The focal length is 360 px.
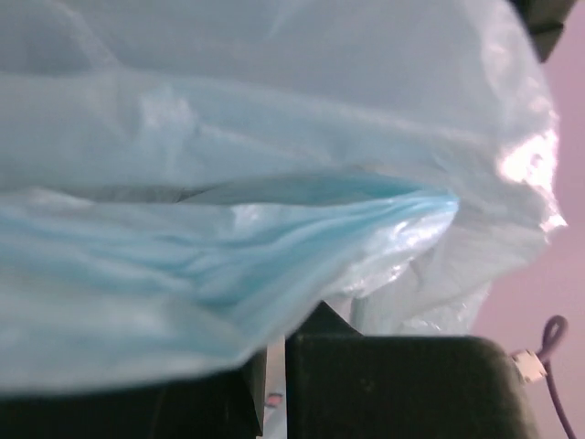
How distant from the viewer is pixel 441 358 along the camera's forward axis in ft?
0.108

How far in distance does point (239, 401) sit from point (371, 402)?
3.4 centimetres

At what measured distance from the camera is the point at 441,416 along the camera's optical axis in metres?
0.030

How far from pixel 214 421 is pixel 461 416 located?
0.032 meters

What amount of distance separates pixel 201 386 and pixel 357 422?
0.020 metres

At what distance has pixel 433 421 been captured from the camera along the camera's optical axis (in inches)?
1.16

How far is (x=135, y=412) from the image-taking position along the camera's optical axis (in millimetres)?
30

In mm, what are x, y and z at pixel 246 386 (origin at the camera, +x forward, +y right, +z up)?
(55, -7, -25)

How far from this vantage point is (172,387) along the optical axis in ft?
0.107

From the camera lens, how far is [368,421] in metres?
0.030

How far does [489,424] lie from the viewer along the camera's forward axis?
29mm

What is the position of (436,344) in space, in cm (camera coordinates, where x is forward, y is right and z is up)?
(3.4, 1.3, -1.1)

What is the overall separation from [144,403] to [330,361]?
0.016 m

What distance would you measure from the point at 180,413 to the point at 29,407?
0.041ft

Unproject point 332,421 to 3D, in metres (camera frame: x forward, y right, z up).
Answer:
(0.029, 0.003, -0.016)

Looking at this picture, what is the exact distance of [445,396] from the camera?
31mm

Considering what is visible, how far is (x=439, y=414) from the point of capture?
0.030 m
